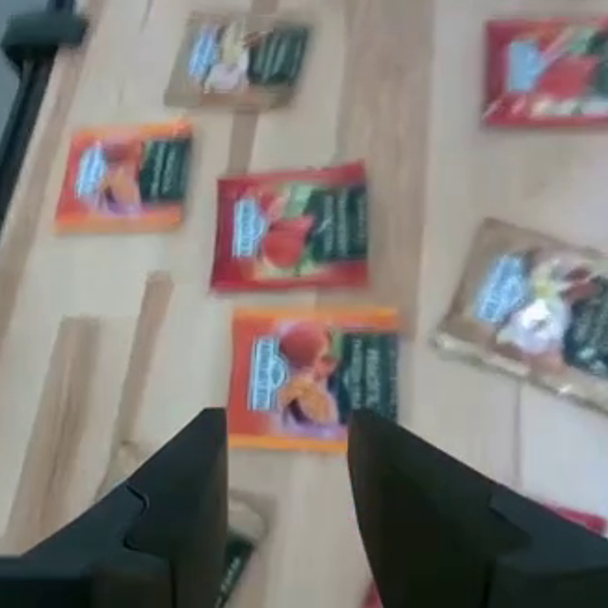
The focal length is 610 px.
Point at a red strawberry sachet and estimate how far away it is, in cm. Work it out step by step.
Position in the image: (292, 212)
Edges: (217, 230), (368, 223)
Span in pixels = sqrt((368 - 217)^2 + (230 - 223)^2) = 151 px
Physical span: about 7.5 cm
Depth = focal length * physical span / span in pixels = 610 * 7.5 / 151 = 30.3 cm
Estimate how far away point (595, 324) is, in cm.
24.7
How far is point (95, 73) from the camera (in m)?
0.375
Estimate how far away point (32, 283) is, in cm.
33.0
